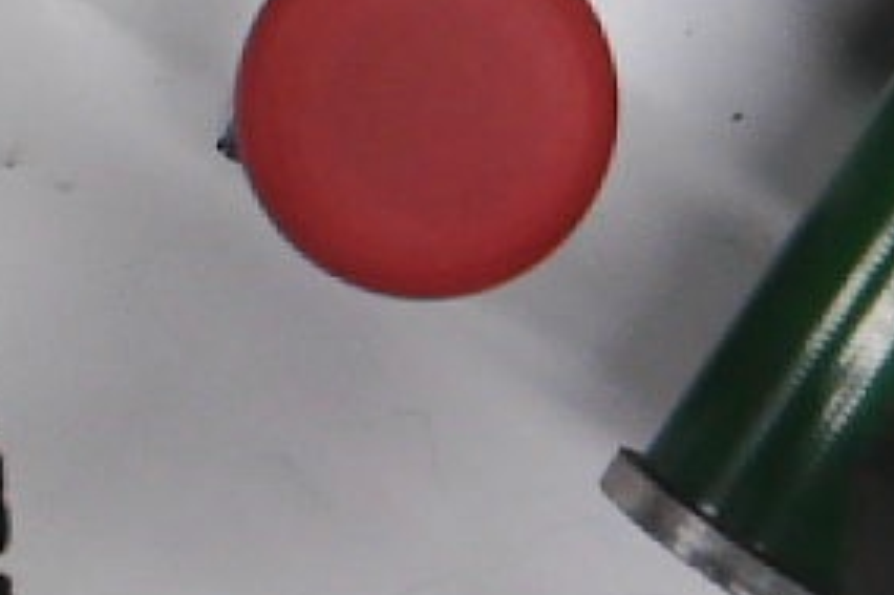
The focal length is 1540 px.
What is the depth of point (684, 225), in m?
0.234
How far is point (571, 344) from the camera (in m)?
0.234
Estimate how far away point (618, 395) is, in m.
0.236
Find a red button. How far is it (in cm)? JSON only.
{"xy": [426, 105], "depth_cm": 15.0}
